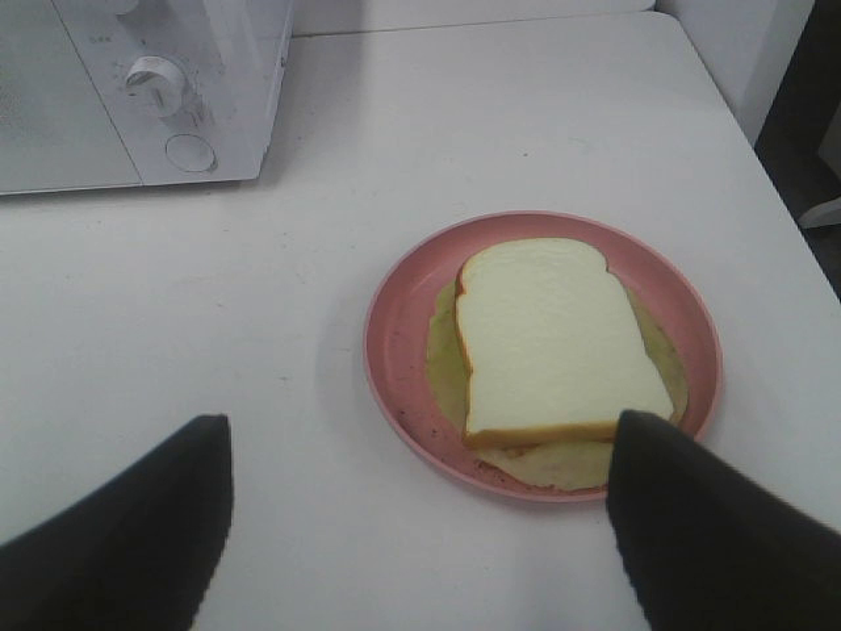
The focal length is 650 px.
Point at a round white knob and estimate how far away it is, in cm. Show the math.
Position in the image: (155, 82)
Opposite edges: (144, 110), (169, 61)
Size in pixels = √((169 - 144)² + (110 - 61)²) = 55 px
Physical size ≈ 3.8 cm
Depth = focal length × physical size / size in pixels = 650 × 3.8 / 55 = 44.9 cm
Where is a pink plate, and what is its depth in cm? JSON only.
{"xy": [404, 301], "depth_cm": 43.9}
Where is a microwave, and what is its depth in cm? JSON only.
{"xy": [126, 92], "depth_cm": 46.1}
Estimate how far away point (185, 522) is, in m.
0.097
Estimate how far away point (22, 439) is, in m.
0.404
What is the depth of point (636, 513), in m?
0.109
